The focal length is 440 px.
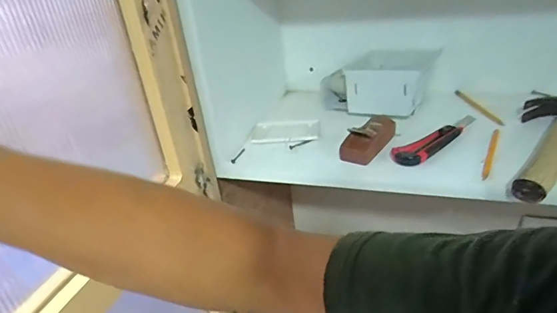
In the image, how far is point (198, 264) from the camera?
0.288 metres

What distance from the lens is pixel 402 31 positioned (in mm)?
771

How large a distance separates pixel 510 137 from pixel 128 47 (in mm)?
549

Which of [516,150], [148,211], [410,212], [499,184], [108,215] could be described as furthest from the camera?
[410,212]

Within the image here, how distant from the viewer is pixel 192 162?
2.023 feet

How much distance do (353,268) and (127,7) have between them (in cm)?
39.3

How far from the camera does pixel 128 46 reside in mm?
529

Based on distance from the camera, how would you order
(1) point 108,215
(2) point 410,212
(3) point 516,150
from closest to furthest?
(1) point 108,215 → (3) point 516,150 → (2) point 410,212

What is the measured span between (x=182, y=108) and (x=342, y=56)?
17.07 inches

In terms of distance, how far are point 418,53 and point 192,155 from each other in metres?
0.459

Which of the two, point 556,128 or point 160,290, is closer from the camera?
point 160,290

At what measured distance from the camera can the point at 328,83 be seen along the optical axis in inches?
32.11

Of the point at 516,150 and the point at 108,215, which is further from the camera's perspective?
the point at 516,150

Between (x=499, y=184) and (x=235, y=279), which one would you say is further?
(x=499, y=184)

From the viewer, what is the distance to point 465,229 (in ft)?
3.373

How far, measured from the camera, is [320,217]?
3.541 ft

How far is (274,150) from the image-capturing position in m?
0.708

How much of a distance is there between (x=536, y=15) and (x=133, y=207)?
655 millimetres

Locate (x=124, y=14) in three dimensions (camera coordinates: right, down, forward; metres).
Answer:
(-0.178, -0.165, 0.505)

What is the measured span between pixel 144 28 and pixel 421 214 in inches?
29.61

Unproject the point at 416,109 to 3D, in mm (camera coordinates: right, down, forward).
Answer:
(240, -81, 755)

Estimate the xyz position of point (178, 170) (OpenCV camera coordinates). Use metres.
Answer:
(-0.137, 0.020, 0.596)

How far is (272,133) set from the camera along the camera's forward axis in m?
0.746
